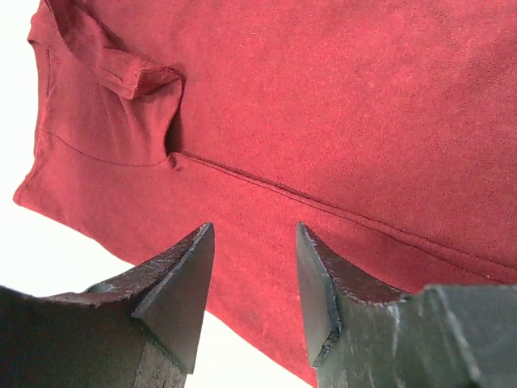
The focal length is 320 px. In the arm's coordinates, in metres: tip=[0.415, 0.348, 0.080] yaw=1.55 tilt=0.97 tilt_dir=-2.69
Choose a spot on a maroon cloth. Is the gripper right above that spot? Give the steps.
Maroon cloth: pixel (354, 119)
Going straight down, the gripper lands at: (309, 218)
Error right in the picture ≈ 0.028 m
Error up in the picture ≈ 0.058 m
Picture right, in the arm's axes = (cos(yaw), sin(yaw)) = (cos(1.55), sin(1.55)) = (0.021, 1.000)
Picture up, in the arm's axes = (-sin(yaw), cos(yaw)) = (-1.000, 0.021)
Move = error right × picture right + error up × picture up = 0.028 × (0.021, 1.000) + 0.058 × (-1.000, 0.021) = (-0.057, 0.029) m
New position = tip + move = (0.415, 0.348) + (-0.057, 0.029) = (0.358, 0.377) m
Distance to move = √((-0.057)² + 0.029²) = 0.064 m
Lined up (within 0.02 m)? 0.064 ≥ 0.02, so no
